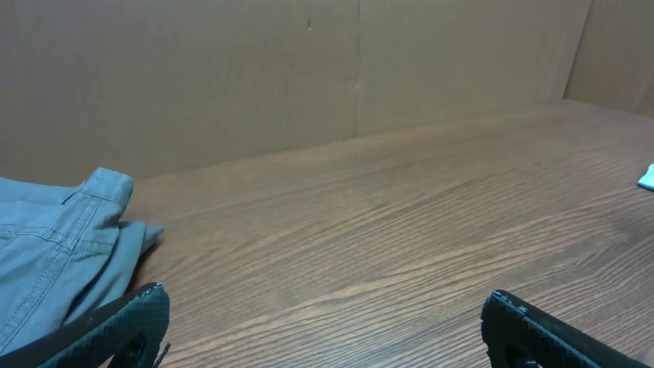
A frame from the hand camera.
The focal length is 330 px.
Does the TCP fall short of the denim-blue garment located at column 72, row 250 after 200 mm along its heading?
No.
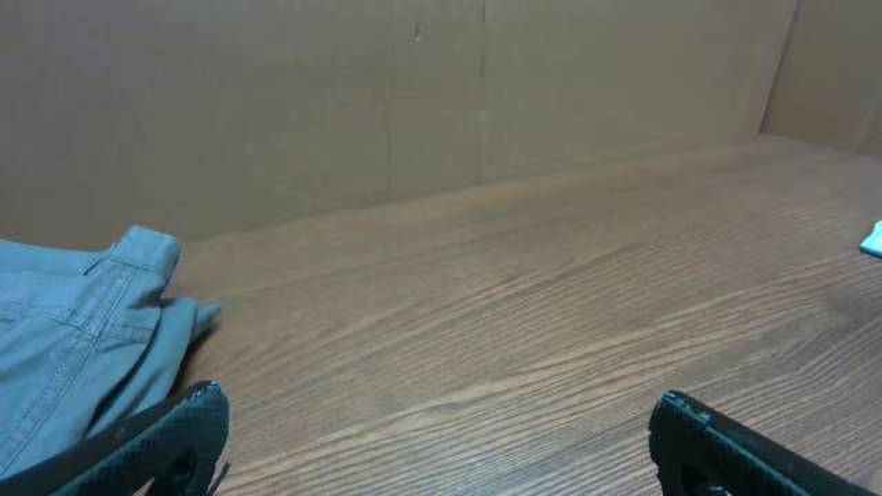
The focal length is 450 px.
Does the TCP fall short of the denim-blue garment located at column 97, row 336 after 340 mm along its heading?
No.
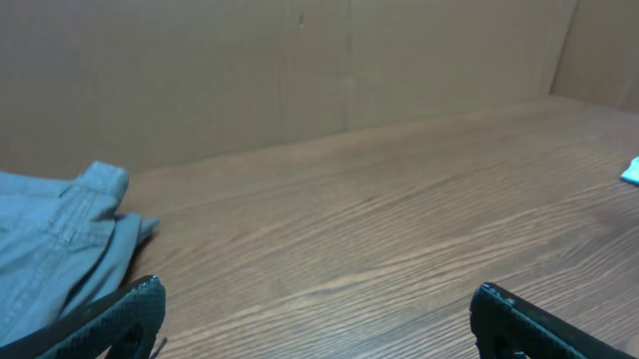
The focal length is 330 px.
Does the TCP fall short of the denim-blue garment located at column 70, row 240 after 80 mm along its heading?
Yes.
